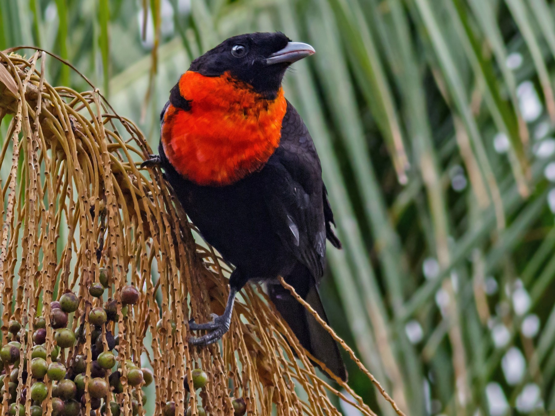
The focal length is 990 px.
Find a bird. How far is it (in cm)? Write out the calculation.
Pixel: (253, 181)
Edge pixels: (217, 48), (336, 375)
Size in the image = sqrt((336 - 217)**2 + (375 - 48)**2) = 348 px
Actual size ~ 35.0 cm
Depth = focal length * actual size / size in the image = 990 * 35.0 / 348 = 99.6 cm
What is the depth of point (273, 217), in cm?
99.1
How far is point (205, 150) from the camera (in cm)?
94.5
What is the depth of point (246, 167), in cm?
96.4
